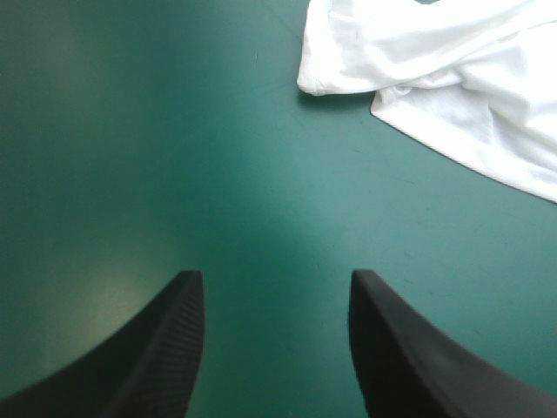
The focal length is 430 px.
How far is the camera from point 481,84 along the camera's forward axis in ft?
1.082

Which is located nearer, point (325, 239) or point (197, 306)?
point (197, 306)

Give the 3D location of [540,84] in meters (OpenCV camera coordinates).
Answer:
(0.196, -0.076, 0.323)

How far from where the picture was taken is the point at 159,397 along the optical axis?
0.265 feet

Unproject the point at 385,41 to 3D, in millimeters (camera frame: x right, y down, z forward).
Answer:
(84, -112, 332)

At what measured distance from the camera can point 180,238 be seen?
33.3cm

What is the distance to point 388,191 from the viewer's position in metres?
0.331

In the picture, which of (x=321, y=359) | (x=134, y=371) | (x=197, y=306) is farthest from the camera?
(x=321, y=359)

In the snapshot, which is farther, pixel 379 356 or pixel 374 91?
pixel 374 91

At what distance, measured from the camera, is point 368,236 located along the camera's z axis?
32.7 cm

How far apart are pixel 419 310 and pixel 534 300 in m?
0.083

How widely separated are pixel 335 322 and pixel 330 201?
9.0 centimetres

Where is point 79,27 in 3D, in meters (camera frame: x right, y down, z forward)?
(-0.162, -0.132, 0.359)

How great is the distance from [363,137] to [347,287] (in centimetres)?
11.6

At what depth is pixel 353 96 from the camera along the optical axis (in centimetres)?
34.1

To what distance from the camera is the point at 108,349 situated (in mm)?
78

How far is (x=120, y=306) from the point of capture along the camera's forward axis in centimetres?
32.9

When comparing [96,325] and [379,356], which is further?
[96,325]

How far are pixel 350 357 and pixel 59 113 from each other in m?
0.296

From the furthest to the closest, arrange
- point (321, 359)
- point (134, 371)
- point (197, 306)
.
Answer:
point (321, 359)
point (197, 306)
point (134, 371)

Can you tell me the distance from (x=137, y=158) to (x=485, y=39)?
282 millimetres

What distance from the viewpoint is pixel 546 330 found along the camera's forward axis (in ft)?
1.026

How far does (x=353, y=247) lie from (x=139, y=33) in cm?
24.4
